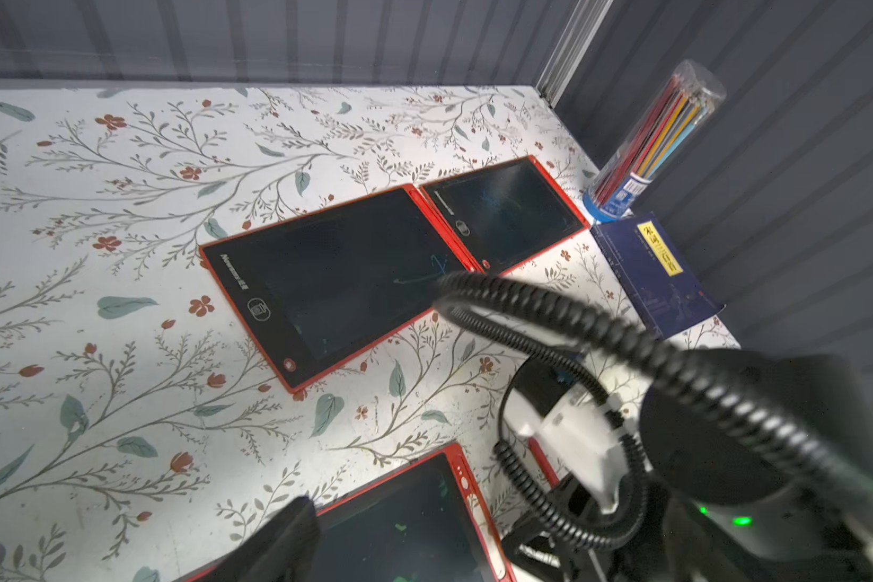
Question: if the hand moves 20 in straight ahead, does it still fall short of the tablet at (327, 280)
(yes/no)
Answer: no

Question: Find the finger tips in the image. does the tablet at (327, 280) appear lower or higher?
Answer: higher

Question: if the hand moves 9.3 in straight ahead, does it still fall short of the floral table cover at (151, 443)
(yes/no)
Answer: no

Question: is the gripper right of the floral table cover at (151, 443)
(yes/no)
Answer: yes

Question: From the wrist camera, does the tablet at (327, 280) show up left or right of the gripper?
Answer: left

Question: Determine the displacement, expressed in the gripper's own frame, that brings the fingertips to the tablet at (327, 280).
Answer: left by 5.7 in / down by 1.3 in / forward by 9.4 in

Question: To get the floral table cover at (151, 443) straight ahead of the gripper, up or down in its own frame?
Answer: down

